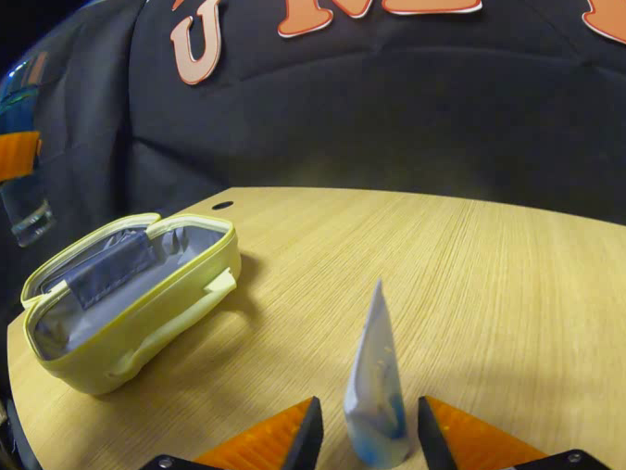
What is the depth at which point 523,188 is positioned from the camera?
1.302ft

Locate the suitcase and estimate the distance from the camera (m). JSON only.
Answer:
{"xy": [136, 304], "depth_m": 0.222}

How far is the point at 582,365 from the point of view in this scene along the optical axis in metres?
0.142

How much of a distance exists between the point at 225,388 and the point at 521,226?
444mm

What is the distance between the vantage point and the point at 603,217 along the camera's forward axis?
317mm

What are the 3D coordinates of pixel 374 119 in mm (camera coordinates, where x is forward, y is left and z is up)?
(483, -99, 236)

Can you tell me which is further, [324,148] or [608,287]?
[324,148]

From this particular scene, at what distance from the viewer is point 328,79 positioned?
0.478 m

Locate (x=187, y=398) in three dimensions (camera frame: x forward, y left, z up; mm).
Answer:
(207, 119, -153)

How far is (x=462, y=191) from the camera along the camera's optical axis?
18.60 inches

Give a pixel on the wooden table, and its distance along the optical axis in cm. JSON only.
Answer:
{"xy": [511, 304], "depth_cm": 23.2}

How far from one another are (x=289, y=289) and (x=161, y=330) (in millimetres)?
152

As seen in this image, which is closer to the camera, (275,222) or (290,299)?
(290,299)

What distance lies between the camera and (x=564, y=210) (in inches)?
14.41

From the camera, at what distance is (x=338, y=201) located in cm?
56.1

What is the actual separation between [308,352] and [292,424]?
5.25 inches

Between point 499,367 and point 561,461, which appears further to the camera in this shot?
point 499,367

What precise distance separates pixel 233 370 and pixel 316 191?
48.6cm

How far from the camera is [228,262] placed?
31.5cm
